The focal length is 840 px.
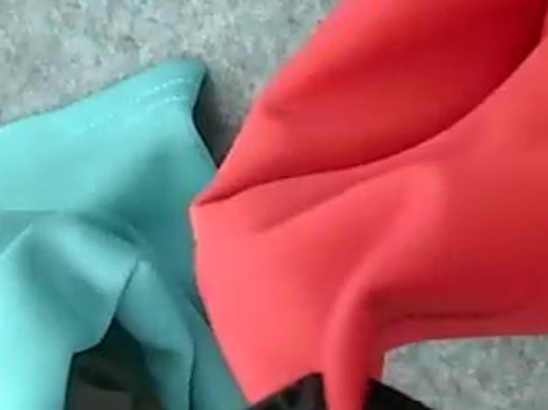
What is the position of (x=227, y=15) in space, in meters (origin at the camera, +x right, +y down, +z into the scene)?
(-0.013, -0.054, 0.249)

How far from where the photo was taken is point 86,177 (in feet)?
0.83

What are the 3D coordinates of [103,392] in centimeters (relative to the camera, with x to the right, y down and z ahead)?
(-4.1, 4.5, 20.9)

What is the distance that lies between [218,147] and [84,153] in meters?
0.04

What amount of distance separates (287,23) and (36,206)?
0.298 feet

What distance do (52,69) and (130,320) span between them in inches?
3.54

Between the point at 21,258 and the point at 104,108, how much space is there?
2.47 inches

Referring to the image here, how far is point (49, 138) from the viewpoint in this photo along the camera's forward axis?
268mm

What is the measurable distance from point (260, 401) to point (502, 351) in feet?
0.31

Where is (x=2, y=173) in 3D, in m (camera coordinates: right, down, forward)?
(-0.083, -0.009, 0.273)

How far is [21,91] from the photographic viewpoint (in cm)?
27.7

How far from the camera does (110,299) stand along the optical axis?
0.22m

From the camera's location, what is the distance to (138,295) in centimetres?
22.5

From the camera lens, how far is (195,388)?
0.23 m

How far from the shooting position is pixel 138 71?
10.18 inches

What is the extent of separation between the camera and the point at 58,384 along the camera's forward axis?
0.652 feet

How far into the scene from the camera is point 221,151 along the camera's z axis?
0.818ft

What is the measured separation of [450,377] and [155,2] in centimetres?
14.0
